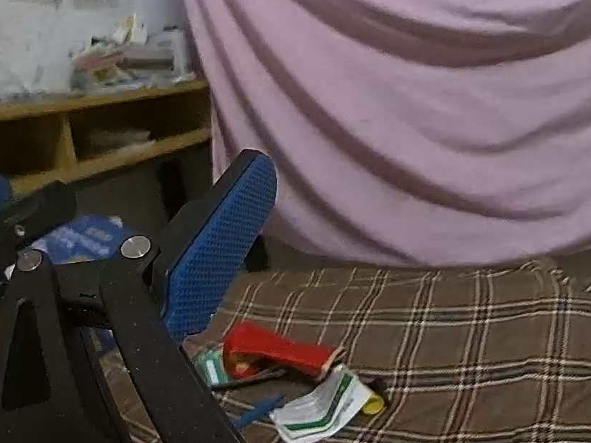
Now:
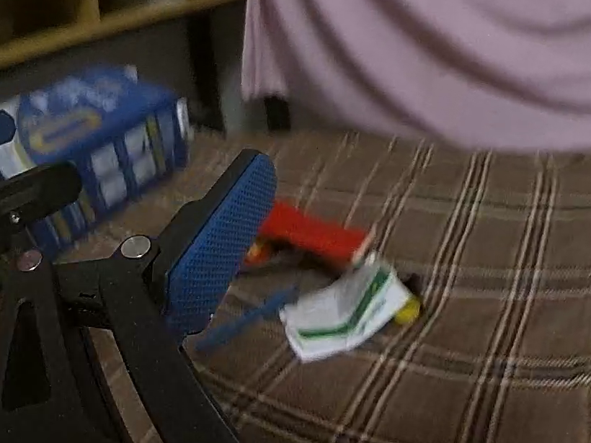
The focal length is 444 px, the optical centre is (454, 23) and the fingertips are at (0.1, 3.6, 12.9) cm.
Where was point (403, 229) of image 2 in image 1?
[366, 343]
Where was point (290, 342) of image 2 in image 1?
[280, 435]
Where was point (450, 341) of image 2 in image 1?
[411, 426]
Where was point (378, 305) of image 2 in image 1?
[347, 402]
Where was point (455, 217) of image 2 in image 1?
[408, 330]
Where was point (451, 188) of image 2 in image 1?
[404, 306]
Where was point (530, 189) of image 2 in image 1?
[470, 301]
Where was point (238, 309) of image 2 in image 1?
[235, 413]
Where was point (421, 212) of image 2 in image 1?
[381, 326]
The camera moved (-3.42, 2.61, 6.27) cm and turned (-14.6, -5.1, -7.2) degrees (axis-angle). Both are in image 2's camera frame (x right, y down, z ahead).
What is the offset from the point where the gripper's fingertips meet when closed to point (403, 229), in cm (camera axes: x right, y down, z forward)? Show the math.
In image 1: (366, 343)
Lens distortion: too large to triangulate
Depth ≈ 28.0 cm
Right of the camera ≈ -3.4 cm
Down from the camera ≈ 14.1 cm
Offset = (right, down, depth) - fingertips = (-3.4, 14.1, 28.0) - (0.1, 3.6, 12.9) = (-3.5, 10.5, 15.1) cm
Would closing now pinch that exact spot? no
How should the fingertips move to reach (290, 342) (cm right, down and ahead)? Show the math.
In image 1: (280, 435)
Lens distortion: too large to triangulate
Depth ≈ 17.8 cm
Right of the camera ≈ -8.7 cm
Down from the camera ≈ 16.9 cm
Offset = (right, down, depth) - fingertips = (-8.7, 16.9, 17.8) - (0.1, 3.6, 12.9) = (-8.8, 13.3, 4.9) cm
Would closing now pinch that exact spot? no
